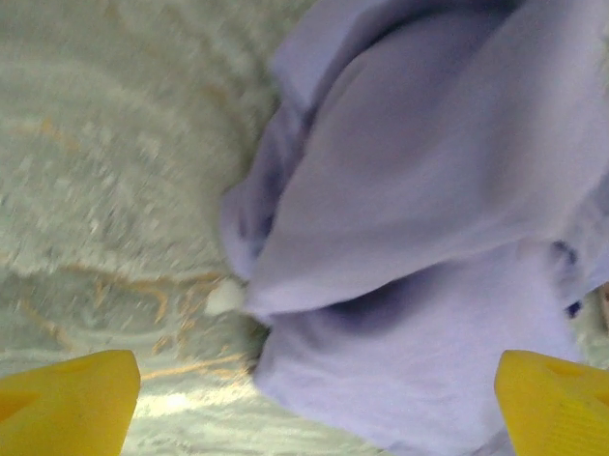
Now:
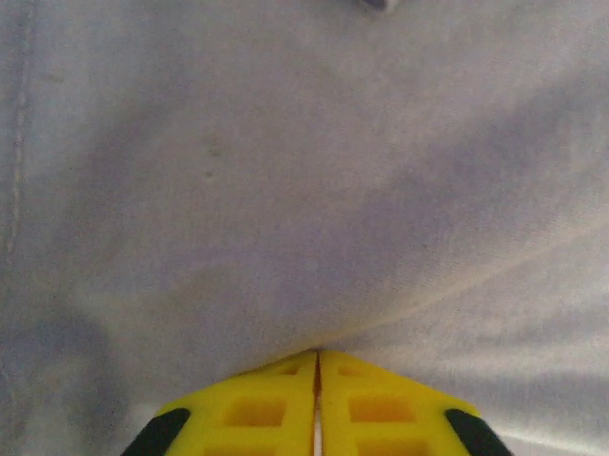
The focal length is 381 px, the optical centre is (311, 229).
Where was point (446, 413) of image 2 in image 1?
on the gripper
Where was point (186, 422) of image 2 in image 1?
on the gripper
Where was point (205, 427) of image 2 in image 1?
on the gripper
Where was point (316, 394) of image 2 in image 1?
on the gripper
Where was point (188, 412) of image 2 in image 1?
on the gripper
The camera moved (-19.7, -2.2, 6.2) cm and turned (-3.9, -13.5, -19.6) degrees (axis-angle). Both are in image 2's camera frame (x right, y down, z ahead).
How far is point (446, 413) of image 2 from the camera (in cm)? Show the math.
Match in image 1: it moves with the camera, so can't triangulate
Depth ≈ 6.2 cm
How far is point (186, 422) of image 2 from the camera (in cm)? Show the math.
Match in image 1: it moves with the camera, so can't triangulate
Depth ≈ 6.0 cm
